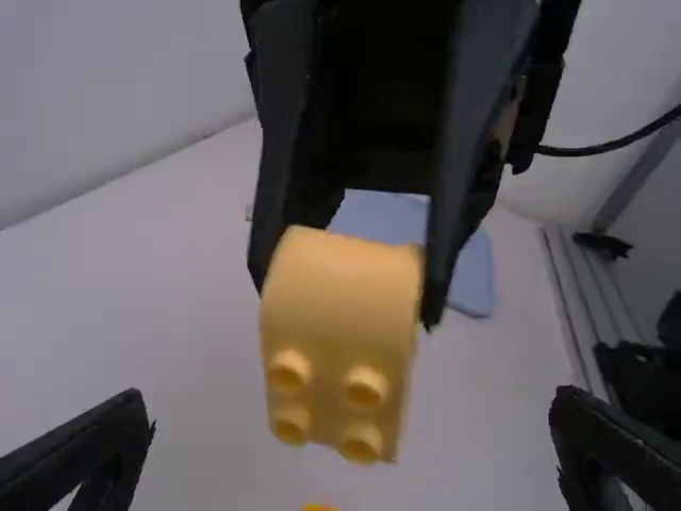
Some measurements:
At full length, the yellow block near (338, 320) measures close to 1.7 inches.
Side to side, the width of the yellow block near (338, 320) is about 1.2 inches.
